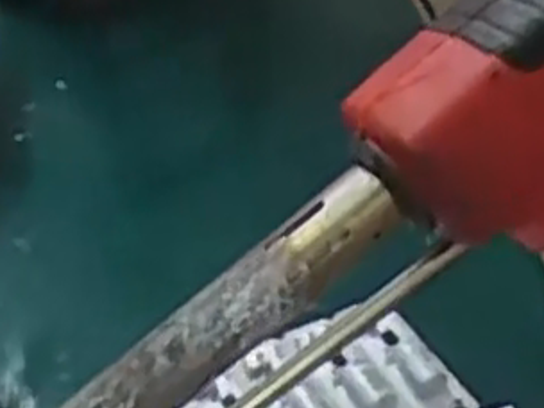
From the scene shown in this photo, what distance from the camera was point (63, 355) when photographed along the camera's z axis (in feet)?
0.931

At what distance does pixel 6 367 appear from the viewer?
0.918ft

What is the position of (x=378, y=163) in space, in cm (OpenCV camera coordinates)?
(1.7, -0.7, 19.1)

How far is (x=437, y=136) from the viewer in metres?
0.182

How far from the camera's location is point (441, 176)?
186 millimetres

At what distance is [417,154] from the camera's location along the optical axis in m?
0.183

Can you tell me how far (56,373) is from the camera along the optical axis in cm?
27.9

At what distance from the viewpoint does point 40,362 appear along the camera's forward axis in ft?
0.924

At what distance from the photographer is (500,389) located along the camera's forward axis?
277 millimetres

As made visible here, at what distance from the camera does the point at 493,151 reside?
7.29 inches
